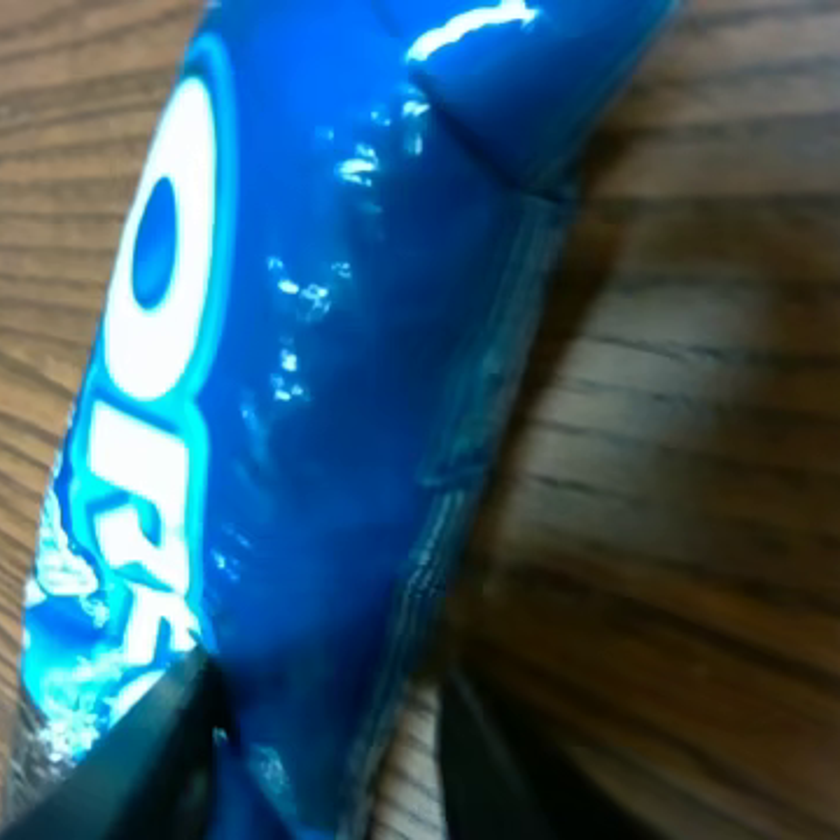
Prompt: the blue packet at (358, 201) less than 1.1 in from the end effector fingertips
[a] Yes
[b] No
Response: b

